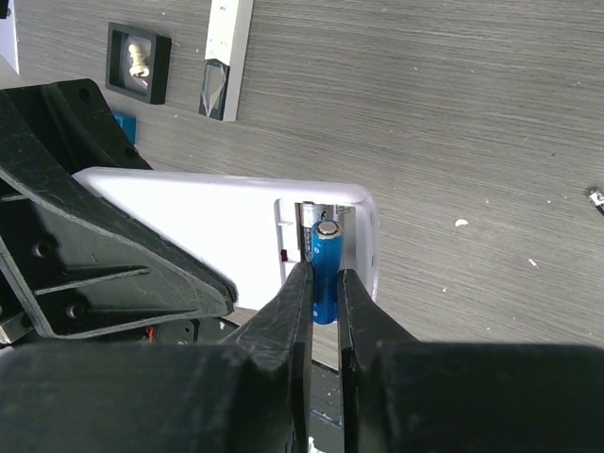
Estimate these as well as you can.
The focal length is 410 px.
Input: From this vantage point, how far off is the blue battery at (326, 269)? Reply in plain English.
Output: 134mm.
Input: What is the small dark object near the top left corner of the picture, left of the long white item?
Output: It is a small black open box or tray with a pale object inside.
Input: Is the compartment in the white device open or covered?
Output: Open
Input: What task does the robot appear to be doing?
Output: Inserting or removing a battery
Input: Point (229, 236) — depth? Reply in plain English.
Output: The depth is 157mm.
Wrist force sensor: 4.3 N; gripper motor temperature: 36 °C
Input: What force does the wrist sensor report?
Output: 4.3 N
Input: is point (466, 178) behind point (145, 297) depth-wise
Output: Yes
